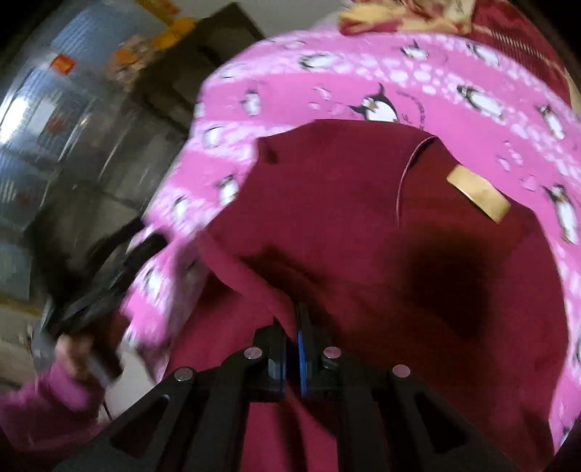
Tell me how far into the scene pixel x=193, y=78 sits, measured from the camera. Its depth is about 152.2 cm.
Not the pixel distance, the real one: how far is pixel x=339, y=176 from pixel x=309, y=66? That's roughly 15.4 cm.
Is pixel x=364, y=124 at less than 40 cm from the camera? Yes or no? yes
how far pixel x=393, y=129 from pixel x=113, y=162 Estimated: 233.9 cm.
